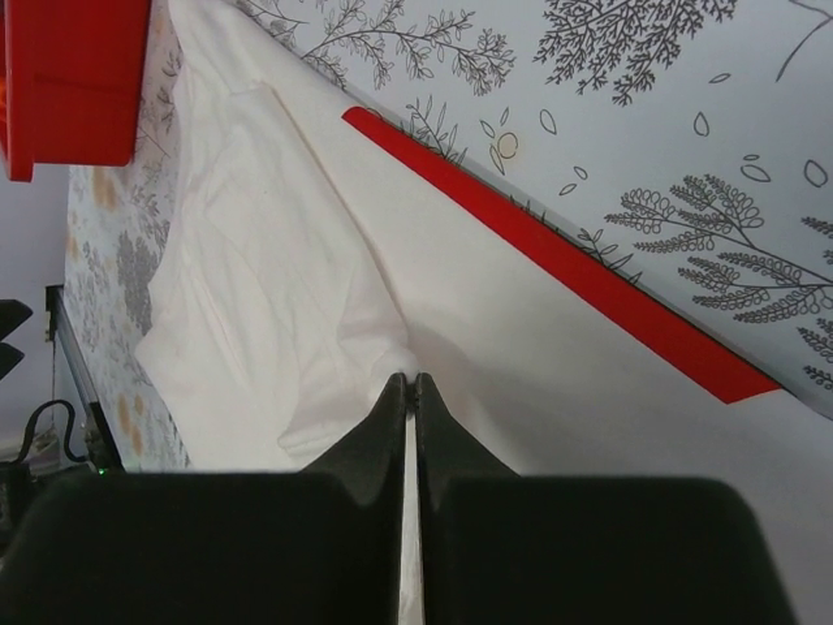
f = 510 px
**Are both of these false from the camera's view: 'the red strip is left of the gripper' and 'the gripper is right of the red strip'?
A) yes B) no**
A) yes

**If the arm reached for the image centre instead of the red strip, which way would it need to shift to reach the red strip, right or left?
A) right B) left**
A) right

**Which way, right or left, should you tell someone standing in front of the camera and facing it to turn so the white cloth @ (565,396) is straight ahead?
A) left B) right**
A) left

